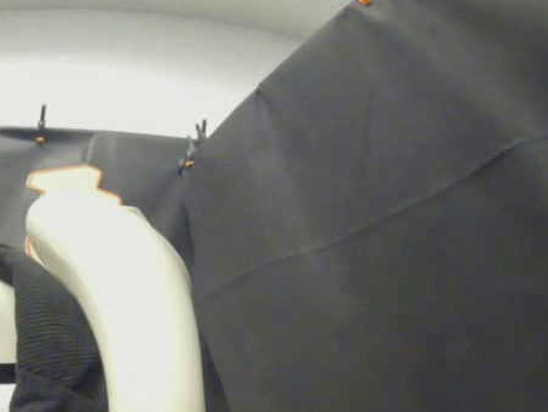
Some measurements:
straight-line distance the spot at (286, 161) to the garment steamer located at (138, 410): 0.561 m
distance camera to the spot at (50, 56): 0.956 m
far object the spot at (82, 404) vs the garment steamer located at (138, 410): the spot at (82, 404)
